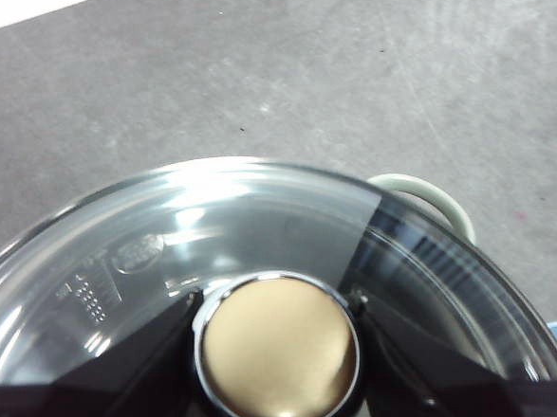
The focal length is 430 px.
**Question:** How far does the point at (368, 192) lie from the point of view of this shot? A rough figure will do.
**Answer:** 19 centimetres

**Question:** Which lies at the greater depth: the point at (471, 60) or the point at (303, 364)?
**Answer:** the point at (471, 60)

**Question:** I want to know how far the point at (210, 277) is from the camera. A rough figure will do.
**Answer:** 20 centimetres

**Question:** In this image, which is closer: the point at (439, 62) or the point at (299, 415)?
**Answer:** the point at (299, 415)

